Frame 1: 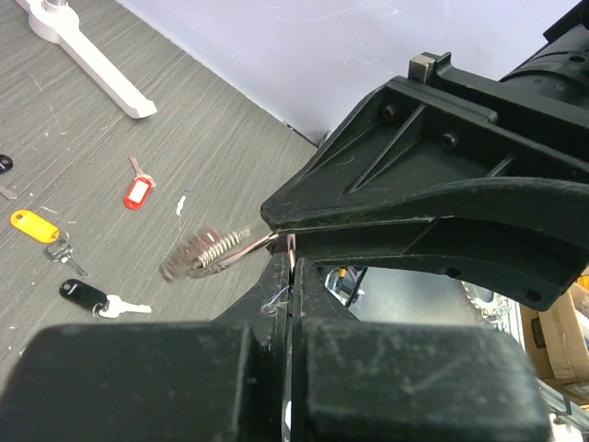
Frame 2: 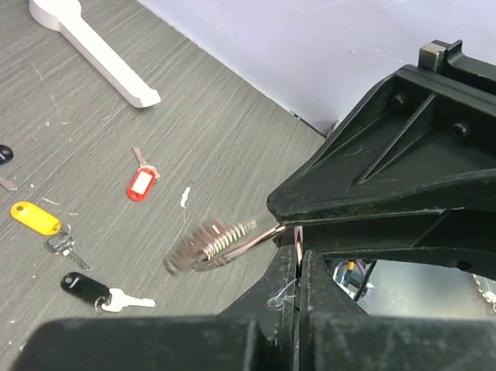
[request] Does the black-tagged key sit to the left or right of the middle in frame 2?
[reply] left
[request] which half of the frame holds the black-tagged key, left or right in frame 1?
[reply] left
